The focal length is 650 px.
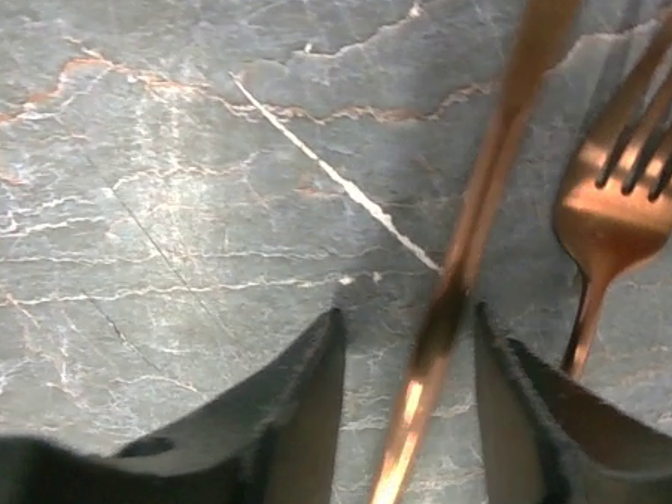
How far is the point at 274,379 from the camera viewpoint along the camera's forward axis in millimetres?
102

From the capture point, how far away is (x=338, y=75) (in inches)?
5.17

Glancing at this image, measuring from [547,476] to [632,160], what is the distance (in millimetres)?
86

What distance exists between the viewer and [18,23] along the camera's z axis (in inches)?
5.35

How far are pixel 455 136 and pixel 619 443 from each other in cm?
7.8

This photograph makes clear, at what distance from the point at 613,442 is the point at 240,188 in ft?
0.315

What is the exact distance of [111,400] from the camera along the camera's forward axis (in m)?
0.170

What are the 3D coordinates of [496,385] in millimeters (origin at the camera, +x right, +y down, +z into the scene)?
(28, 23, 108)

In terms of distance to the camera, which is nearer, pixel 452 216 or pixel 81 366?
pixel 452 216

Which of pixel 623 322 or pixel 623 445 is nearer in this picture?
pixel 623 445

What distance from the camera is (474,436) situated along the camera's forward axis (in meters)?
0.162

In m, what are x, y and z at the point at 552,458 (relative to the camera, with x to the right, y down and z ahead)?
(0.023, 0.022, 0.067)

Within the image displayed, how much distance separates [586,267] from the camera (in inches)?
5.44

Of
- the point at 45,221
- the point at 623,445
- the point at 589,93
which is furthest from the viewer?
the point at 45,221

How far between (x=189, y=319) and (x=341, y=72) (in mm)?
69

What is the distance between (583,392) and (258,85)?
0.285 feet

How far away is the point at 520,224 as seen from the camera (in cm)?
13.9

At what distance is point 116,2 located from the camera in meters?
0.132

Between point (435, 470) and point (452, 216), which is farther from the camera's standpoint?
point (435, 470)

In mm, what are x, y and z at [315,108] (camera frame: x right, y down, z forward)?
(-4, -30, 135)

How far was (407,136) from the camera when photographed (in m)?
0.134

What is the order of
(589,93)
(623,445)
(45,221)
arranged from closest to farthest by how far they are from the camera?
(623,445) < (589,93) < (45,221)
